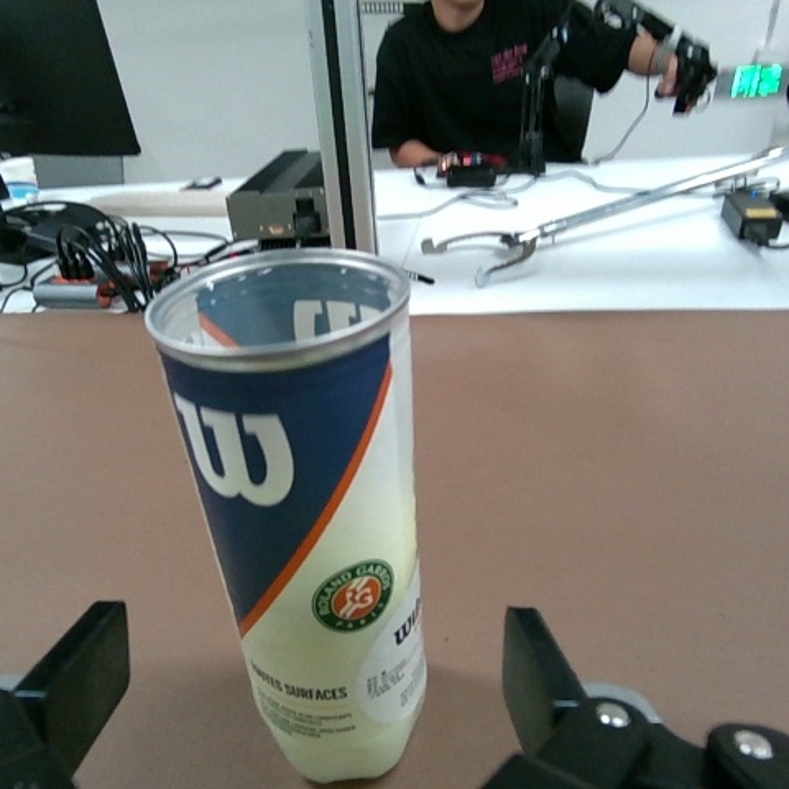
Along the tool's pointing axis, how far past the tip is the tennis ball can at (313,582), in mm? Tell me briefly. About 30mm.
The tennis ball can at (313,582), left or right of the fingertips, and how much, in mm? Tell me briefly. Roughly 3mm left.
